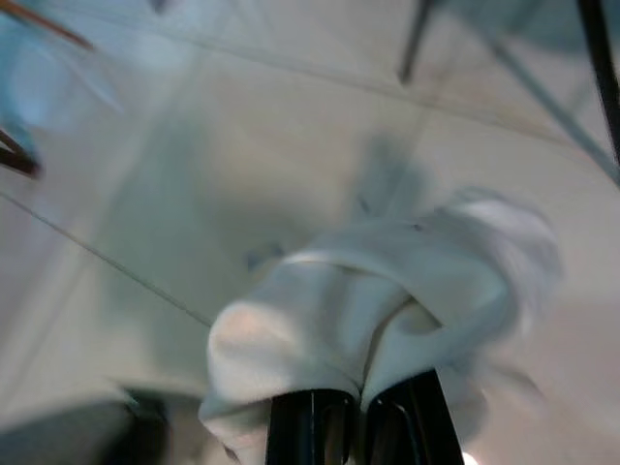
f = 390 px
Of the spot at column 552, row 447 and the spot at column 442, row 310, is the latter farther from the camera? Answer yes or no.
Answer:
No
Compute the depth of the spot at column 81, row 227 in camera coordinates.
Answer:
965 millimetres
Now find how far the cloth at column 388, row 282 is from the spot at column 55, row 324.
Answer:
1025 millimetres
